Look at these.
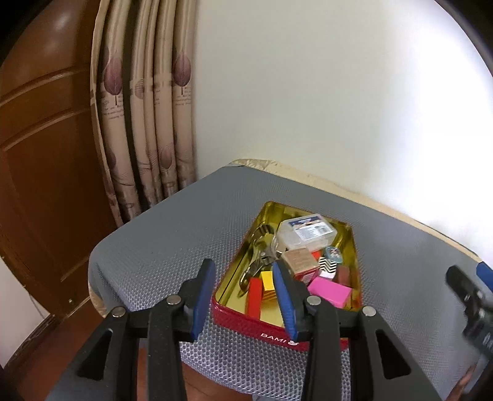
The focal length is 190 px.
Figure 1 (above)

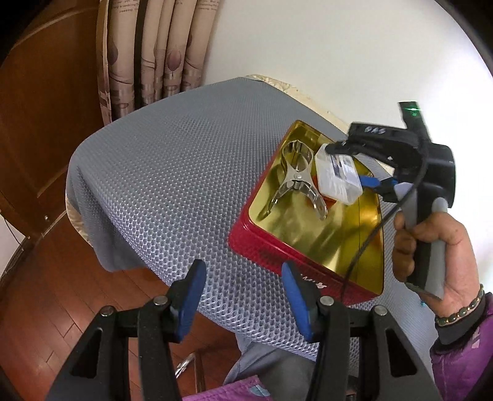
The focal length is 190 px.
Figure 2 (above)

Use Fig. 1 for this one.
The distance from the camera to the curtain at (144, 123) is 22.8 inches.
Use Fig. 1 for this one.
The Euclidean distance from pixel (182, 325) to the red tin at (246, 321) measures 5.1 inches.
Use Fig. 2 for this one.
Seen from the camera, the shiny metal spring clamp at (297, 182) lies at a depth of 9.0 inches.
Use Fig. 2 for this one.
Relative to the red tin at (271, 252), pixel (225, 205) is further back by 2.5 inches.
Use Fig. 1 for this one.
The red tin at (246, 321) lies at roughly 6.8 inches from the camera.
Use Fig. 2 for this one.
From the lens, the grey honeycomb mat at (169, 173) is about 9.2 inches away.
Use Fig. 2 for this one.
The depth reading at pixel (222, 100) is 14.3 inches.
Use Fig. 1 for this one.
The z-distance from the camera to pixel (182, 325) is 2.5 inches.
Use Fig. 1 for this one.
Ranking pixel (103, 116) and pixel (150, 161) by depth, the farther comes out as pixel (150, 161).
